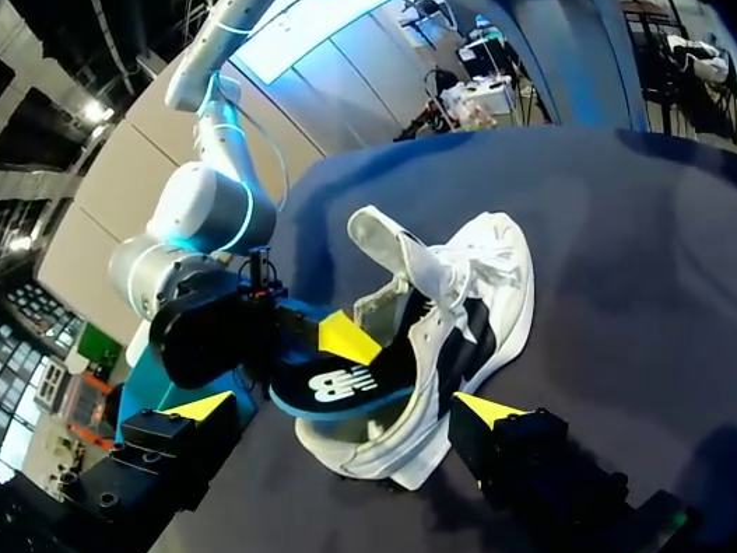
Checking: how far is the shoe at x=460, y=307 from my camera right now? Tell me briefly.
About 0.203 m.
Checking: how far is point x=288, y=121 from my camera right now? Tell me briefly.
About 1.945 m.
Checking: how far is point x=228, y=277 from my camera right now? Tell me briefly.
About 0.240 m.
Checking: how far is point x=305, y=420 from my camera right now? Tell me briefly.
About 0.193 m.
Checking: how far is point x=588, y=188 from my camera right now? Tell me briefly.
About 0.283 m.
